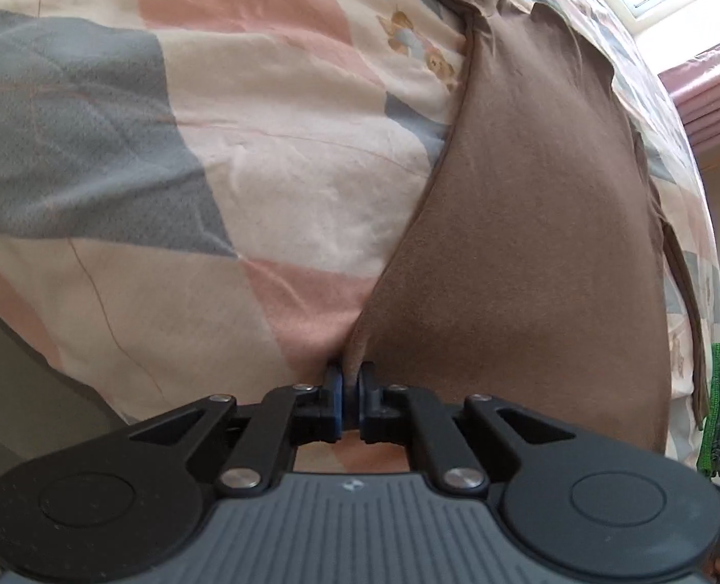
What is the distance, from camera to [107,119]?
120 mm

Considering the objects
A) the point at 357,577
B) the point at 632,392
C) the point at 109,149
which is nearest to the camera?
the point at 357,577

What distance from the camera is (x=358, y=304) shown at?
171mm

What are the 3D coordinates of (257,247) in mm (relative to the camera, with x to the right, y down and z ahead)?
(-41, -18, 149)

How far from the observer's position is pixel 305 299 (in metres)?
0.158

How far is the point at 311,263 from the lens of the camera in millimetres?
161

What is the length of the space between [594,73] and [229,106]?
0.537 metres

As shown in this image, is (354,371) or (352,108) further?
(352,108)

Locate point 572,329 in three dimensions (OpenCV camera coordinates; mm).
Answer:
(151, 28, 240)

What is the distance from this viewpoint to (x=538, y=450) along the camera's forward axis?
66 millimetres

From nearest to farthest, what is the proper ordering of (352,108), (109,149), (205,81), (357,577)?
(357,577)
(109,149)
(205,81)
(352,108)

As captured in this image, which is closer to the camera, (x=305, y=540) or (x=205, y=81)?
(x=305, y=540)

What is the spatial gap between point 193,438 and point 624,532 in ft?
0.276

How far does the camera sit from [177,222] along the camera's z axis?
0.435 feet

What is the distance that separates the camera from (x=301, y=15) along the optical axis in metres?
0.183

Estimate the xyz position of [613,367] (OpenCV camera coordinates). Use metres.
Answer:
(0.215, 0.066, 0.266)

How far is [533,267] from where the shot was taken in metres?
0.228

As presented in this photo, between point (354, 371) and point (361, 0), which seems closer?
point (354, 371)

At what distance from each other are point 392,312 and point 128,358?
116mm

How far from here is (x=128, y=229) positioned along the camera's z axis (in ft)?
0.406

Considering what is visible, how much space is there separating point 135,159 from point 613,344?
35.2cm

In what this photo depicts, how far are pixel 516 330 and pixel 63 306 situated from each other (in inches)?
9.00

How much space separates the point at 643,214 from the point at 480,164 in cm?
31.6
